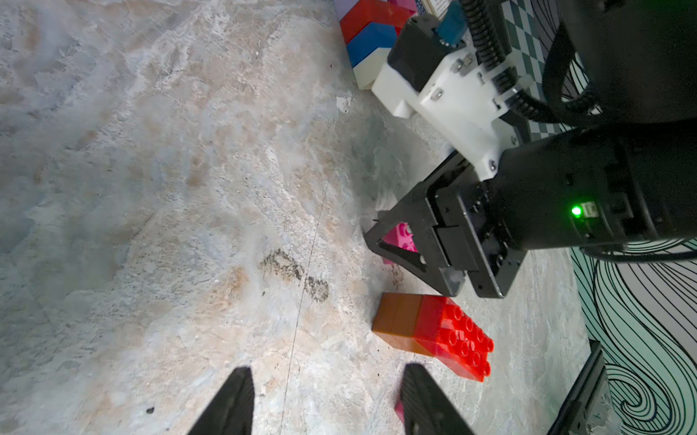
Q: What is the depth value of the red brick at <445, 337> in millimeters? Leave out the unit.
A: 202
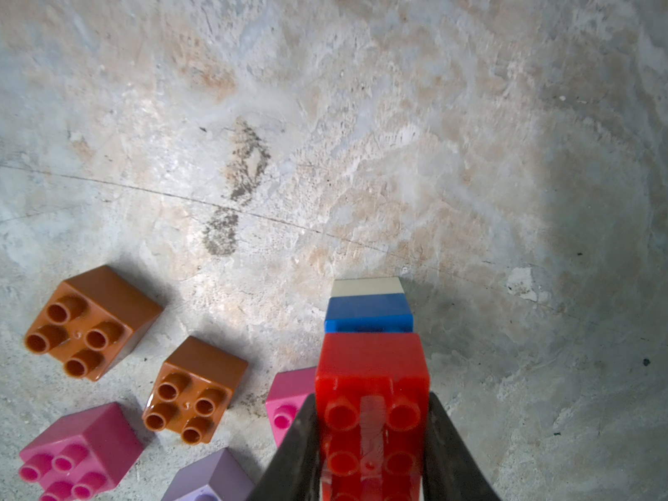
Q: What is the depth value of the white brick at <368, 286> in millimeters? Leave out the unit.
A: 125
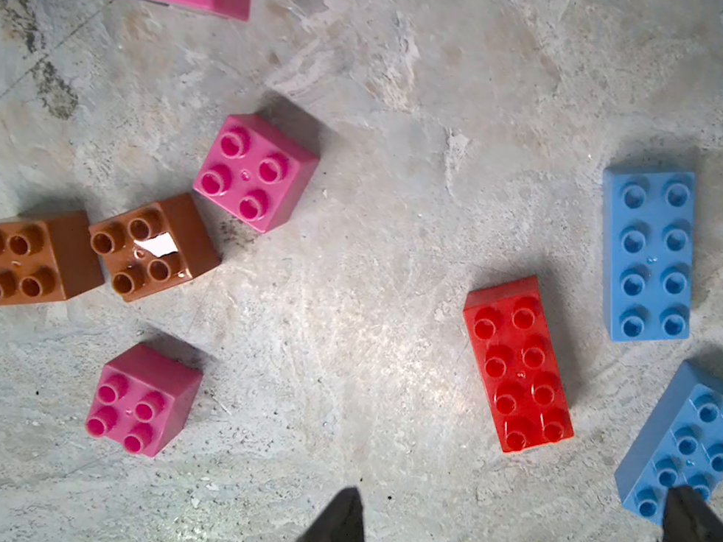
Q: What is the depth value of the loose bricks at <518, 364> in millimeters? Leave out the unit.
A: 195
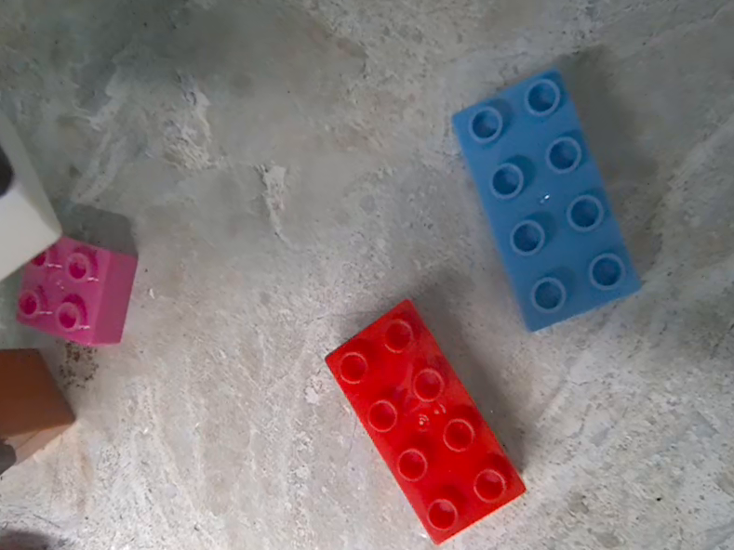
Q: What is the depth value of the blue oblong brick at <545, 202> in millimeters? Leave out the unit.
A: 182
